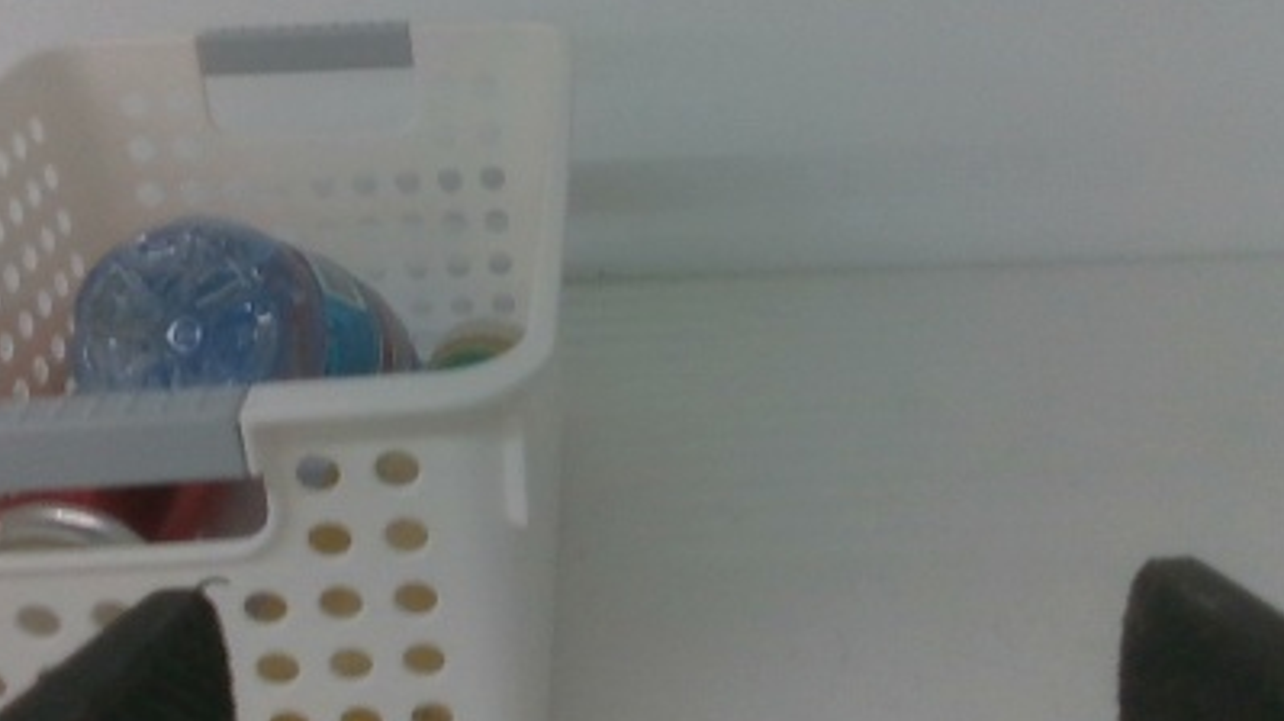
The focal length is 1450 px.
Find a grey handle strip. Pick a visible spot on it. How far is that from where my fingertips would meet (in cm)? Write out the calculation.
Where the fingertips would meet: pixel (692, 663), depth ≈ 11.9 cm
Grey handle strip: pixel (37, 442), depth ≈ 25.2 cm
Ahead = object depth - fingertip depth = 25.2 - 11.9 = 13.3 cm
Right of the fingertips ≈ -10.9 cm
Down from the fingertips ≈ -0.6 cm
Distance = √(ahead² + right² + down²) = √(13.3² + (-10.9)² + (-0.6)²) = 17.2 cm
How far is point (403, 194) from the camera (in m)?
0.507
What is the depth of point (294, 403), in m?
0.253
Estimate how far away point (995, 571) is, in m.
0.438
